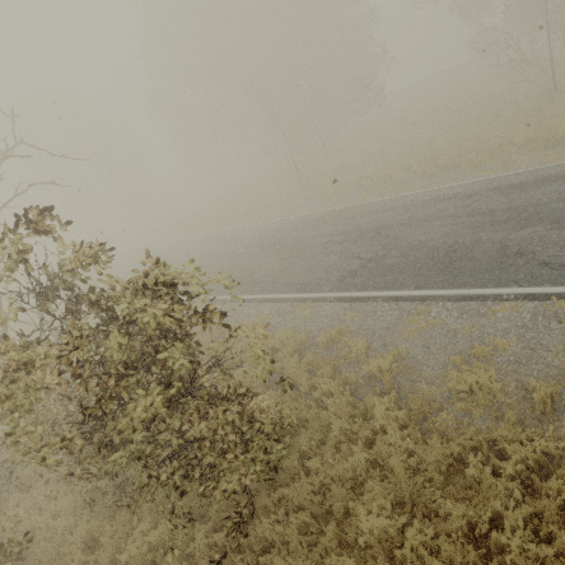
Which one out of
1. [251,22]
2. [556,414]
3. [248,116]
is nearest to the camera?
[556,414]

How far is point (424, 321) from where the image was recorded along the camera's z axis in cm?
917

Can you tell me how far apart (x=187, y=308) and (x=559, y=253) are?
845cm

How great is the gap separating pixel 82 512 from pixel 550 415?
9.37 m

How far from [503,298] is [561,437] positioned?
361 centimetres

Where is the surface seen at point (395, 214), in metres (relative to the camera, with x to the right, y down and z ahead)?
(4.29, -2.54, 15.07)

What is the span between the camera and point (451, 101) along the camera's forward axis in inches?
1158

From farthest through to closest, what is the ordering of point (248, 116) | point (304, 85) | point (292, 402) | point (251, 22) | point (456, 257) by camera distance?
point (248, 116), point (304, 85), point (251, 22), point (456, 257), point (292, 402)

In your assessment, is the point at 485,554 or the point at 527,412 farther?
the point at 527,412

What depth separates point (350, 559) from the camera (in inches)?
223

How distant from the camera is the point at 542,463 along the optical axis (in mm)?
5389

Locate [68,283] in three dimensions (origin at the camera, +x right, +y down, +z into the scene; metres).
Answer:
(-2.87, 0.02, 5.78)

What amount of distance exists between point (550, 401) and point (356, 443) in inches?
128

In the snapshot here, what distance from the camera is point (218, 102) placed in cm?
3385

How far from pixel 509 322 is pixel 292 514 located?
554 cm

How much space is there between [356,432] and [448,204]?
9350 mm

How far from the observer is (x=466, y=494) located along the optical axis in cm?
565

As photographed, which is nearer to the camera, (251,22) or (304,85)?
(251,22)

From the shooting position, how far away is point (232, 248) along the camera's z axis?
68.6 ft

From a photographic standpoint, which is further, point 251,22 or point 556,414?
point 251,22
